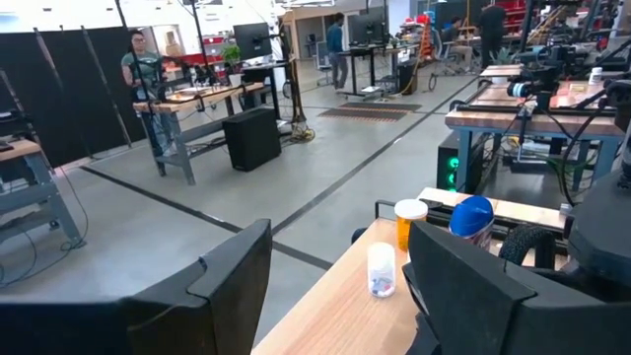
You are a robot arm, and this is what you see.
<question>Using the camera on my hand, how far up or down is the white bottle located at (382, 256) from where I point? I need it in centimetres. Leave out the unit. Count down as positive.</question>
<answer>+16.1</answer>
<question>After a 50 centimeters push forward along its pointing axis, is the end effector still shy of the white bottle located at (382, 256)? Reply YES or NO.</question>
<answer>NO</answer>
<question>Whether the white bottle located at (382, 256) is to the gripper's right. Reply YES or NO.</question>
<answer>YES</answer>
